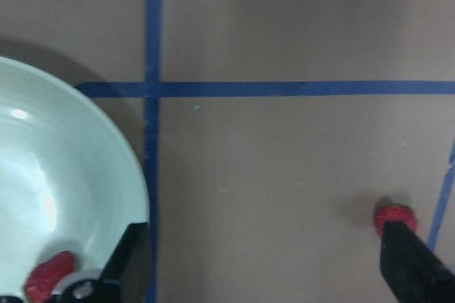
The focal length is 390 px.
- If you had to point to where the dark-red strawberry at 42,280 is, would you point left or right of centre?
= left
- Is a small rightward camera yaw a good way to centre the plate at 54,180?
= no
